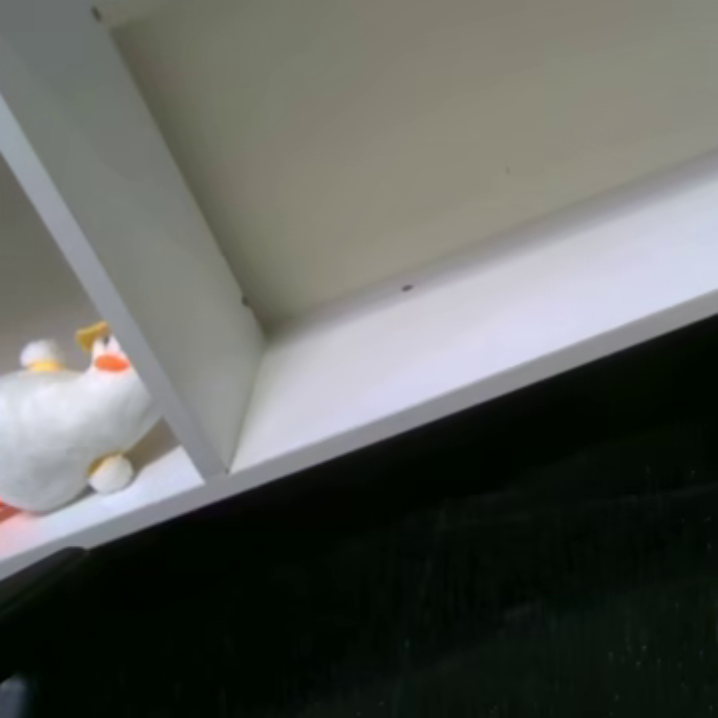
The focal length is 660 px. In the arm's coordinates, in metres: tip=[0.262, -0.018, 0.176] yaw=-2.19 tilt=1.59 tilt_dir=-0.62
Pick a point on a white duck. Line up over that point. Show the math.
White duck: at (54, 419)
Going straight down, the gripper lands: below the image
Error right in the image ≈ -0.218 m
Error up in the image ≈ 0.209 m
Image right, in the arm's axes = (cos(yaw), sin(yaw)) = (cos(-2.19), sin(-2.19)) = (-0.580, -0.814)
Image up, in the arm's axes = (-sin(yaw), cos(yaw)) = (0.814, -0.580)
Move = error right × image right + error up × image up = -0.218 × (-0.580, -0.814) + 0.209 × (0.814, -0.580) = (0.297, 0.056) m
New position = tip + move = (0.262, -0.018) + (0.297, 0.056) = (0.559, 0.038) m
Length of the move = √(0.297² + 0.056²) = 0.302 m
Lined up before the move (within 0.02 m)? 0.302 ≥ 0.02, so no
